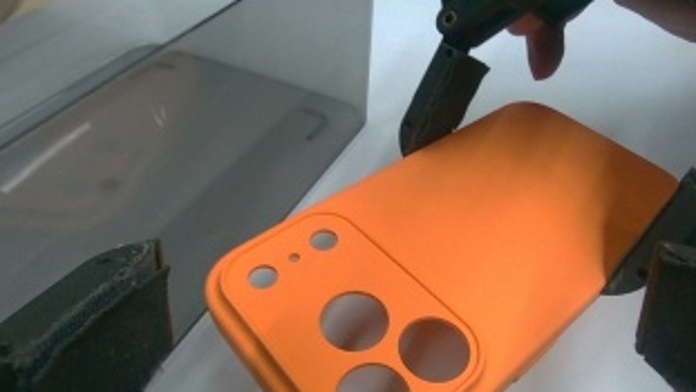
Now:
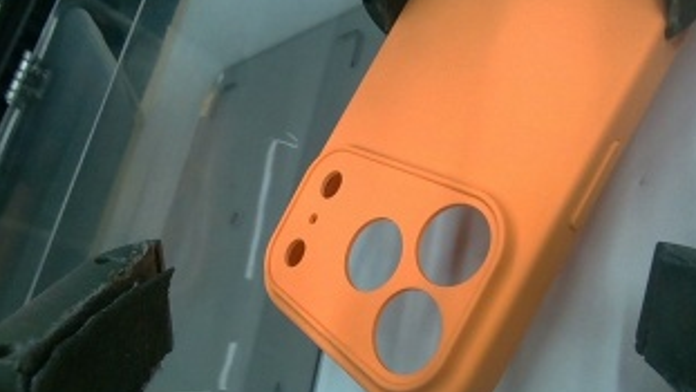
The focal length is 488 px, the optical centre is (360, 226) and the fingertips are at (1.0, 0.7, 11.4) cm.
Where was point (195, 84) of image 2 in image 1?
[123, 29]
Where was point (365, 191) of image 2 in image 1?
[360, 265]
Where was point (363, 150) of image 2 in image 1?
[363, 230]
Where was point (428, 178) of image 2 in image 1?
[425, 287]
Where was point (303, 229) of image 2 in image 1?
[279, 261]
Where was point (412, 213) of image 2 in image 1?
[404, 307]
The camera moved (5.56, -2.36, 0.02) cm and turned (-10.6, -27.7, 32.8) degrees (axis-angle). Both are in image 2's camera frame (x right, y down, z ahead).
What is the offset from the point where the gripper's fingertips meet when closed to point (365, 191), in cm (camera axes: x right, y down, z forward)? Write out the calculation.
Match in image 1: (360, 265)
Lens distortion: small
With the camera's turn undone = (360, 265) rotated by (10.6, 27.7, -32.8) degrees = (600, 96)
Shift in x = 600 - 365 = 235 px
Pixels from centre = 600 - 360 = 240 px
Depth = (focal length * move right - pixels from centre * move ahead) / shift = (488 * 5.56 - 240 * 0.02) / 235 = (2713.28 - 4.8) / 235 = 2708.48 / 235 = 11.5 cm
Right of the camera = (x - centre x) * depth / focal length = (365 - 360) * 11.5 / 488 = 0.1 cm
Down from the camera = (y - centre y) * depth / focal length = (191 - 226) * 11.5 / 488 = -0.8 cm
From the fingertips = (right, down, depth) - fingertips = (0.1, -0.8, 11.5) - (1.0, 0.7, 11.4) = (-0.9, -1.5, 0.1) cm
Between the fingers? maybe
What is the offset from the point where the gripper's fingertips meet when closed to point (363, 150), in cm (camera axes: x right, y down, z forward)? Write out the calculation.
Match in image 1: (363, 230)
Lens distortion: small
With the camera's turn undone = (363, 230) rotated by (10.6, 27.7, -32.8) degrees = (582, 61)
Shift in x = 582 - 363 = 219 px
Pixels from centre = 582 - 360 = 222 px
Depth = (focal length * move right - pixels from centre * move ahead) / shift = (488 * 5.56 - 222 * 0.02) / 219 = (2713.28 - 4.44) / 219 = 2708.84 / 219 = 12.4 cm
Right of the camera = (x - centre x) * depth / focal length = (363 - 360) * 12.4 / 488 = 0.1 cm
Down from the camera = (y - centre y) * depth / focal length = (150 - 226) * 12.4 / 488 = -1.9 cm
From the fingertips = (right, down, depth) - fingertips = (0.1, -1.9, 12.4) - (1.0, 0.7, 11.4) = (-0.9, -2.6, 1.0) cm
Between the fingers? no
